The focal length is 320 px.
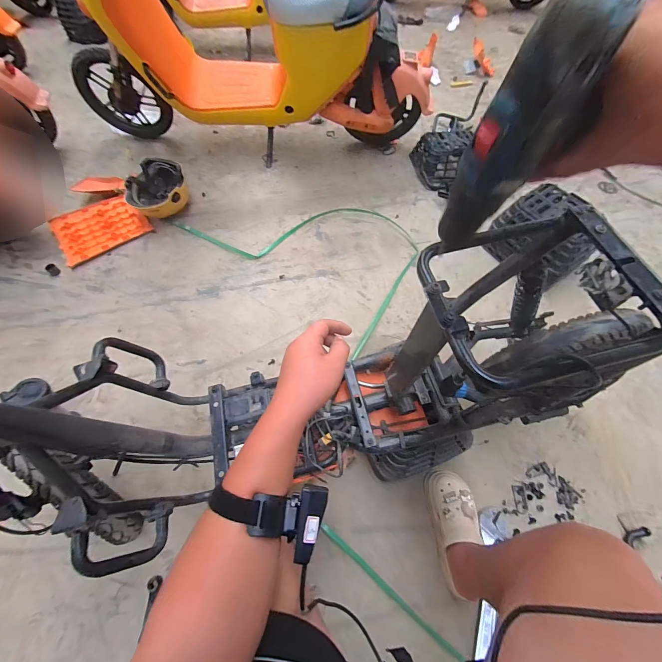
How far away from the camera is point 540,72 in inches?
7.25

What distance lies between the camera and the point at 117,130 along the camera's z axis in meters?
1.617

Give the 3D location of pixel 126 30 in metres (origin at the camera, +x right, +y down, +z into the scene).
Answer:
(-0.685, -1.006, 1.062)

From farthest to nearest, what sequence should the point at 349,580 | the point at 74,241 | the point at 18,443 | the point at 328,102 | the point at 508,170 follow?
the point at 328,102, the point at 74,241, the point at 349,580, the point at 18,443, the point at 508,170

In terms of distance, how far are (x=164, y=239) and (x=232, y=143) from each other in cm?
70.3

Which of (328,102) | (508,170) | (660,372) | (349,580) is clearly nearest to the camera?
(508,170)

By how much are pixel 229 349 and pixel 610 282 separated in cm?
96.5

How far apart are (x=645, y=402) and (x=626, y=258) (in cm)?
86.6

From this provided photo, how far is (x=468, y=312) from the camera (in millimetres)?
1138

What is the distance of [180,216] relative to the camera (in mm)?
1327

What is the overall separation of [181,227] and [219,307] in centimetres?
43.1

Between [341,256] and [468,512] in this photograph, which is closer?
[468,512]

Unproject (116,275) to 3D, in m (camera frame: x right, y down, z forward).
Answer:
(-0.804, -0.207, 1.189)

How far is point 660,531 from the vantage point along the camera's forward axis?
0.814 metres

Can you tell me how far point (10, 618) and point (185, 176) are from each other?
1.552 m

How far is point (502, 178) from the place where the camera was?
23.7 cm

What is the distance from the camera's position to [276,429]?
0.337 metres

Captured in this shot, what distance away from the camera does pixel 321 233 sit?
130.7 centimetres

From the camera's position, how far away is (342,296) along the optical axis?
3.797ft

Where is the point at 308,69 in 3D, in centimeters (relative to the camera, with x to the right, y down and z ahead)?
(-8.4, -96.7, 117.1)

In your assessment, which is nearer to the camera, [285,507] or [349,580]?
[285,507]

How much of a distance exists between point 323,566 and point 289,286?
85.6cm

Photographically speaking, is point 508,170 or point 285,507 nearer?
point 508,170
